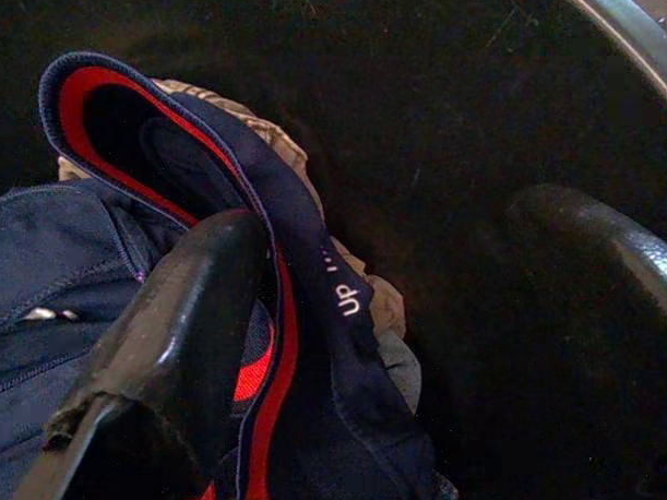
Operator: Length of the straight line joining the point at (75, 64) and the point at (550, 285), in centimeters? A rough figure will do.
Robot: 10
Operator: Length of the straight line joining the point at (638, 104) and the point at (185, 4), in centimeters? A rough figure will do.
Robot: 12
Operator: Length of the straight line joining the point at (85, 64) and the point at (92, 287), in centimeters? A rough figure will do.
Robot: 9
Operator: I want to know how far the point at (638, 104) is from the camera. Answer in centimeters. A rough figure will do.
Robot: 9
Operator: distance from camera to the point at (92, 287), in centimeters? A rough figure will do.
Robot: 15
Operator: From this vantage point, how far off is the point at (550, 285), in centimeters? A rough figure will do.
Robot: 8
